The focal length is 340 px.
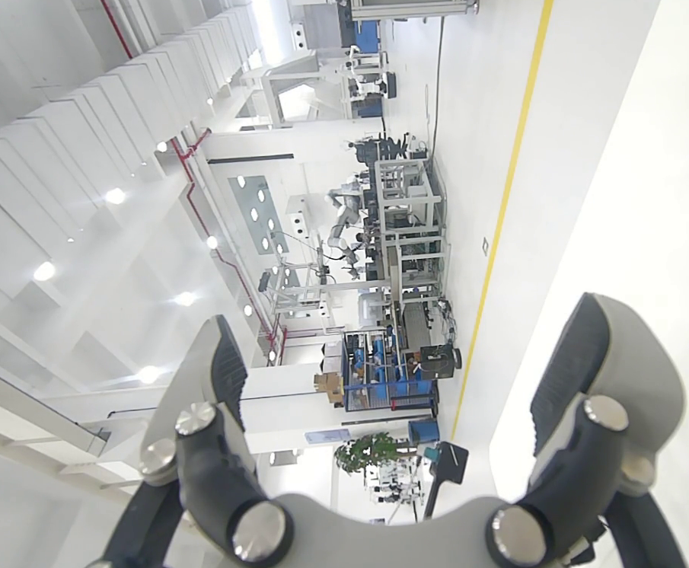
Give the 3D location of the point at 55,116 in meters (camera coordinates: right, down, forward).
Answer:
(-2.864, -1.690, 3.974)

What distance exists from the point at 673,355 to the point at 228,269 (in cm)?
813.6

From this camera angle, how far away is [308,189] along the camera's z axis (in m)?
7.335

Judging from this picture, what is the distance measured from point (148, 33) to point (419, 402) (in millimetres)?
7037

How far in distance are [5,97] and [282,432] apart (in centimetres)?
551.5

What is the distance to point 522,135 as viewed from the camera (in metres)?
1.873

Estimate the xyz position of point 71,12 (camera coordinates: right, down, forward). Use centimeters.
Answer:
(-335.1, -339.0, 491.0)

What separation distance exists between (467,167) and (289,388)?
16.216 feet

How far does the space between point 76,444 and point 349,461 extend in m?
3.819

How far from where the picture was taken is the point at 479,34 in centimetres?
242.3

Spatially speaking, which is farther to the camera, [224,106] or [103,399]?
[224,106]

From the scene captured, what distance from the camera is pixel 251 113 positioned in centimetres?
750.1

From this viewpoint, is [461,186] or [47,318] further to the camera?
[47,318]

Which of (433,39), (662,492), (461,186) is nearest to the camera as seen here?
(662,492)

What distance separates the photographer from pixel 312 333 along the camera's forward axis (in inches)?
289.21

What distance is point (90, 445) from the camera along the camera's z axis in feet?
16.402

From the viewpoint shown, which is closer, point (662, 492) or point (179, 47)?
point (662, 492)

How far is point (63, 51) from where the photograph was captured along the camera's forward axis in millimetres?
4854

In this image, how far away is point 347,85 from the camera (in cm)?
674.4

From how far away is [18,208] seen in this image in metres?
3.725

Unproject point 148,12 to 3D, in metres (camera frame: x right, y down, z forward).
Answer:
(-2.748, -3.895, 5.490)

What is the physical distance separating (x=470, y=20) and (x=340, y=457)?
6.318 meters

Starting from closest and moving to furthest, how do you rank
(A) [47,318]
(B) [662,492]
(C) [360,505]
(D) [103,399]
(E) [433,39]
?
(B) [662,492] → (E) [433,39] → (A) [47,318] → (D) [103,399] → (C) [360,505]
